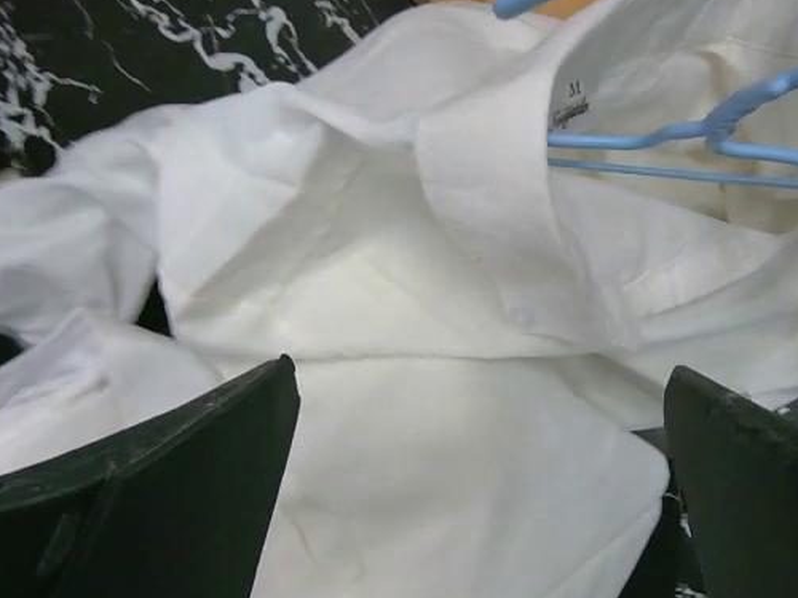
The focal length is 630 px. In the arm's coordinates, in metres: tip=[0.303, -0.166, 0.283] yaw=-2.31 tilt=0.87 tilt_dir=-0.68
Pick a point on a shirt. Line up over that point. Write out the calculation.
Shirt: at (465, 391)
Going straight down, the gripper lands at: (500, 344)
Error right in the picture ≈ -0.014 m
Error up in the picture ≈ -0.020 m
Picture right, in the arm's axes = (cos(yaw), sin(yaw)) = (cos(-2.31), sin(-2.31)) = (-0.674, -0.739)
Picture up, in the arm's axes = (-sin(yaw), cos(yaw)) = (0.739, -0.674)
Move = error right × picture right + error up × picture up = -0.014 × (-0.674, -0.739) + (-0.020) × (0.739, -0.674) = (-0.005, 0.024) m
New position = tip + move = (0.303, -0.166) + (-0.005, 0.024) = (0.298, -0.142) m
Distance to move = √((-0.005)² + 0.024²) = 0.025 m
Lined up before the move (within 0.02 m)? 0.025 ≥ 0.02, so no
